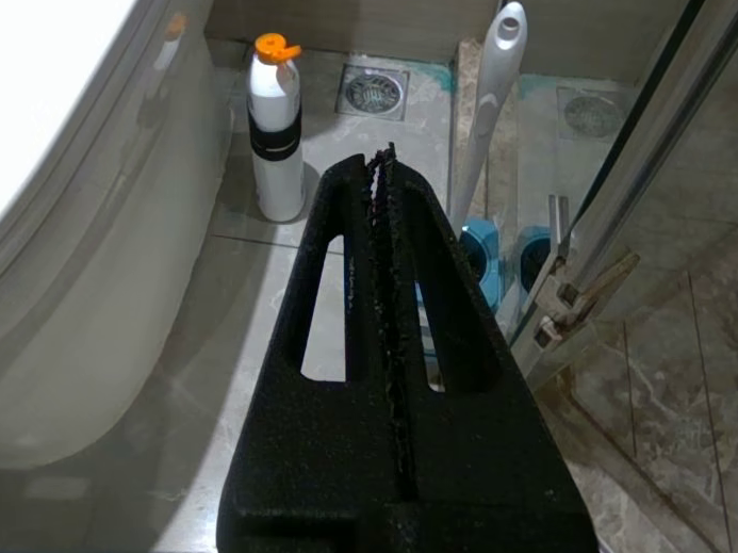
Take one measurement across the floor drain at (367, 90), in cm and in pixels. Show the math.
Actual span ~ 9.1 cm
Edges: (340, 87), (404, 96)
Apparent span = sqrt((404 - 340)**2 + (96 - 87)**2) = 65 px
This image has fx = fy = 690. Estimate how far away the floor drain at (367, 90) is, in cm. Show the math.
Distance = focal length * actual span / apparent span = 690 * 9.1 / 65 = 96.6 cm
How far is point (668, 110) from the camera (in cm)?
30.9
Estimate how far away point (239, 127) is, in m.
0.92
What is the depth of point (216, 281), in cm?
78.7
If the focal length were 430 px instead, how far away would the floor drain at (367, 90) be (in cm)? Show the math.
Distance = focal length * actual span / apparent span = 430 * 9.1 / 65 = 60.2 cm
